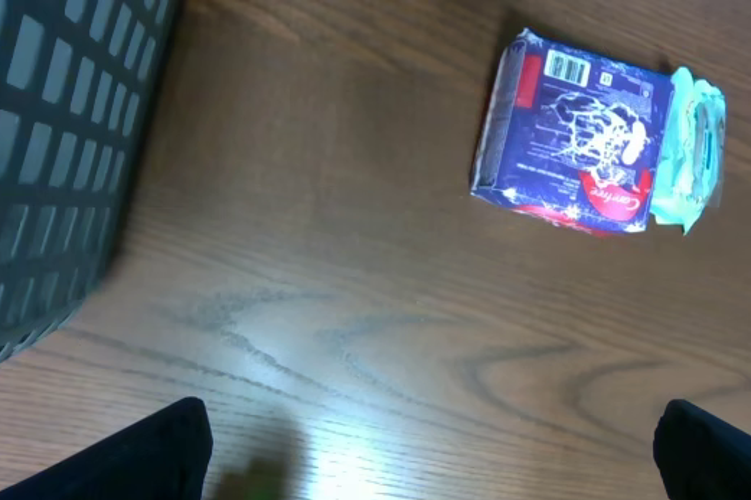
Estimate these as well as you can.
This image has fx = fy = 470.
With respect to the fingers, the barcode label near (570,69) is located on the right.
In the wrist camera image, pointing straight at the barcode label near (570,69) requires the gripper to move up.
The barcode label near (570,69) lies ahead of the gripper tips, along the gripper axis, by 283 millimetres.
